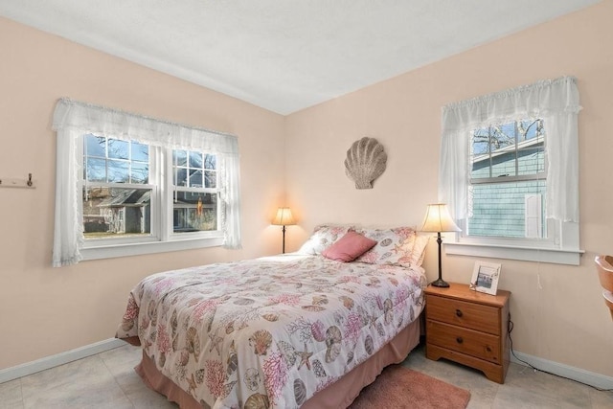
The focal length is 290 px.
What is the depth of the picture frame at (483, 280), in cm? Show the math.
Opposite edges: (489, 262), (483, 293)
Real size ~ 25.1 cm
Apparent size = sqrt((489 - 483)**2 + (293 - 262)**2) = 32 px
Distance = focal length * real size / apparent size = 290 * 25.1 / 32 = 227.5 cm
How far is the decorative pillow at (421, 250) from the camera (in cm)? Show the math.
Opposite edges: (424, 234), (414, 266)
Real size ~ 31.6 cm
Apparent size = sqrt((424 - 414)**2 + (266 - 234)**2) = 34 px
Distance = focal length * real size / apparent size = 290 * 31.6 / 34 = 269.5 cm
